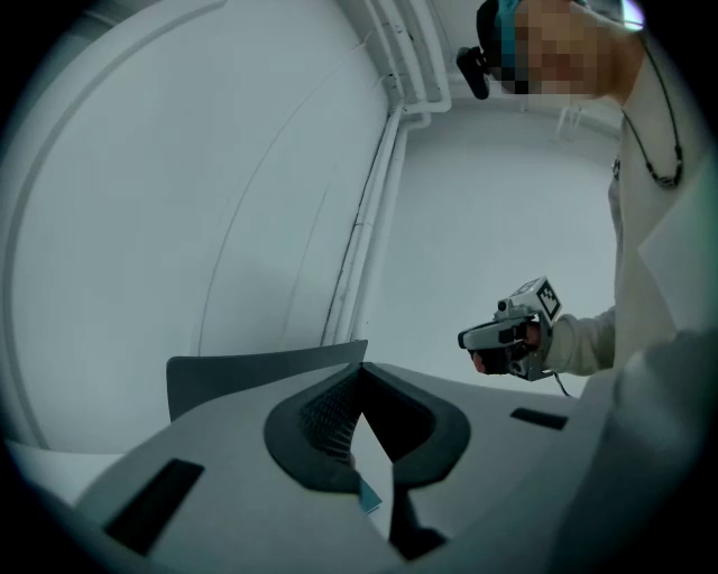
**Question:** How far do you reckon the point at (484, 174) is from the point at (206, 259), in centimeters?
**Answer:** Straight line: 177.6 cm.

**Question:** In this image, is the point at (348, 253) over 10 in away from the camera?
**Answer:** Yes.

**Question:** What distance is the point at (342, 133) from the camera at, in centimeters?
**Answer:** Roughly 63.0 cm from the viewpoint.

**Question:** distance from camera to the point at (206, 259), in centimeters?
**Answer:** Estimated at 31.8 cm.

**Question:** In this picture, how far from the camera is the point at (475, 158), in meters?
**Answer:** 1.107 m or so.

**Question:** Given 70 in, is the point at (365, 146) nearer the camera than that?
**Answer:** Yes.

